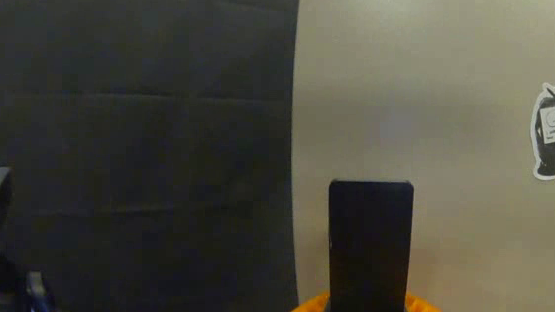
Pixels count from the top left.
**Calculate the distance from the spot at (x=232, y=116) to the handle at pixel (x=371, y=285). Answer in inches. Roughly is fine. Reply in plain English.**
Measured point to point, the spot at (x=232, y=116) and the handle at pixel (x=371, y=285) are 26 inches apart.

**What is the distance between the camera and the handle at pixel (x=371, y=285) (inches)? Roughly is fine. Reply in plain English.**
The scene depth at the handle at pixel (x=371, y=285) is 4 inches.

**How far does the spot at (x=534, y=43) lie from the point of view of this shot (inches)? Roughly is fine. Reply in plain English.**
The range from the camera to the spot at (x=534, y=43) is 4 inches.

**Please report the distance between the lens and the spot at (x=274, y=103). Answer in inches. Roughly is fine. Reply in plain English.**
Along the camera's viewing axis, the spot at (x=274, y=103) is 30 inches out.

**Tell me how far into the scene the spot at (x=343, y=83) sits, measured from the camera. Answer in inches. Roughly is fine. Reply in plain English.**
As far as I can tell, the spot at (x=343, y=83) is 6 inches from the camera.

